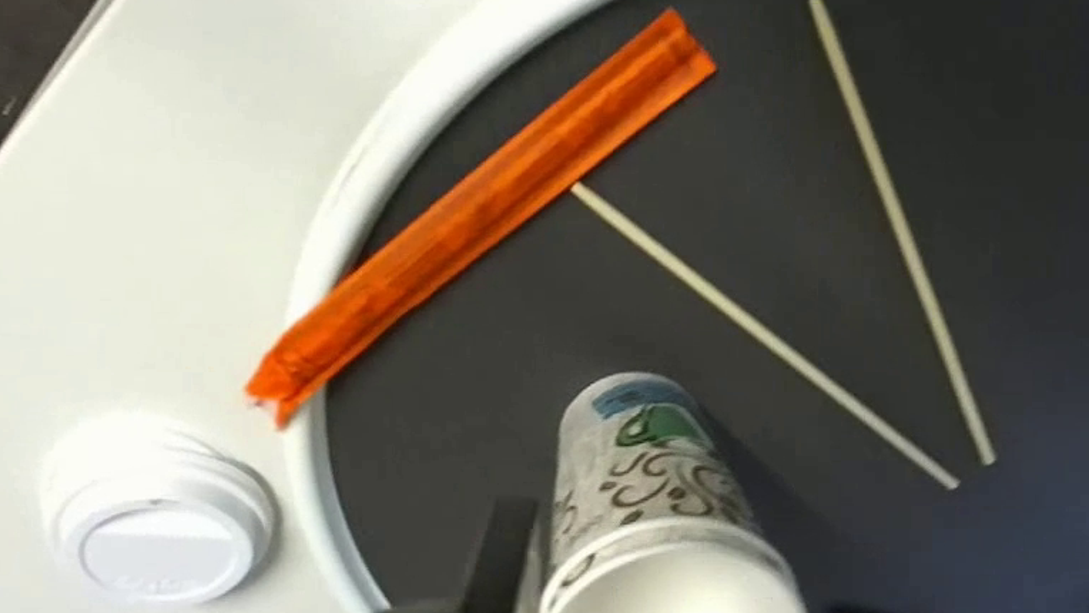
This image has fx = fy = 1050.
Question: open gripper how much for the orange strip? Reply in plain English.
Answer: Around 1.0 inches, I'd say.

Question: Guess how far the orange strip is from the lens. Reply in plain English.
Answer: The orange strip sits about 13.8 inches away.

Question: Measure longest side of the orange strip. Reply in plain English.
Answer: I'd guess 8.1 inches.

